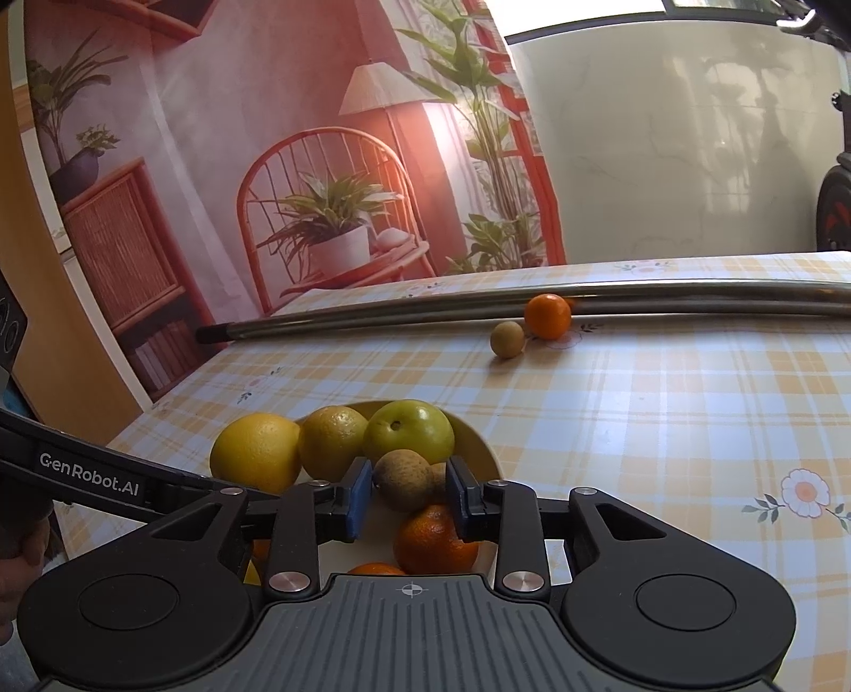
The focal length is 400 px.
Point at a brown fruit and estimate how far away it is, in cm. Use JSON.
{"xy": [403, 474], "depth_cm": 13.5}
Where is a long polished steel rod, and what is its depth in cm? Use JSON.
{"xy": [666, 296], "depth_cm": 25.9}
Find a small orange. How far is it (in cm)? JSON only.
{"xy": [548, 313], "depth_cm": 28.8}
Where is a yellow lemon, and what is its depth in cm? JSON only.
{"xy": [255, 452], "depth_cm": 20.9}
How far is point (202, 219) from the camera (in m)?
0.67
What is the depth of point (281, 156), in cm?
71.0
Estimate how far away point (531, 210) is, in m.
1.06
